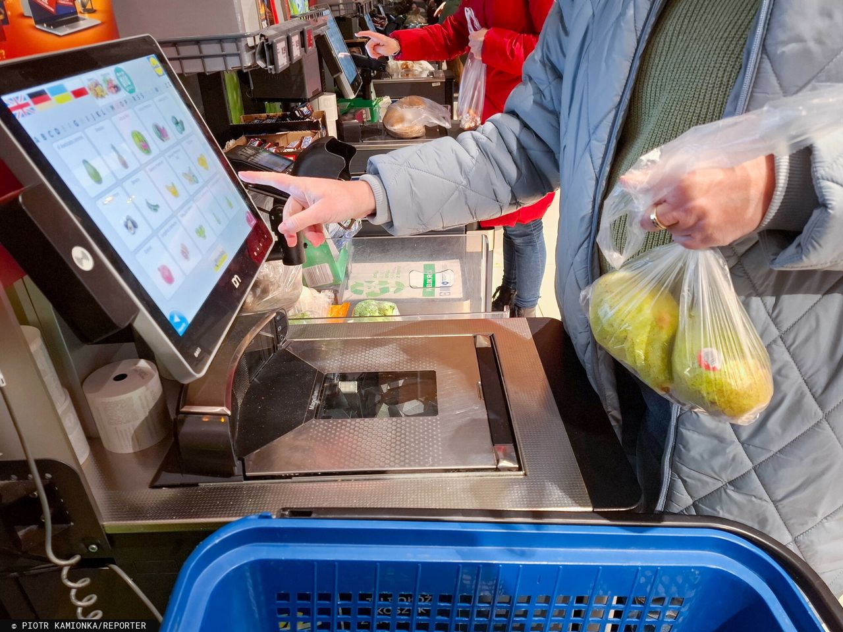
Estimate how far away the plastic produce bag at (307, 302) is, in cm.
133.7
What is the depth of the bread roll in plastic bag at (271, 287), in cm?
115.2
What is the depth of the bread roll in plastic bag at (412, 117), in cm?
281.1
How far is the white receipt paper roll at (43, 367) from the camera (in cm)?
70.9
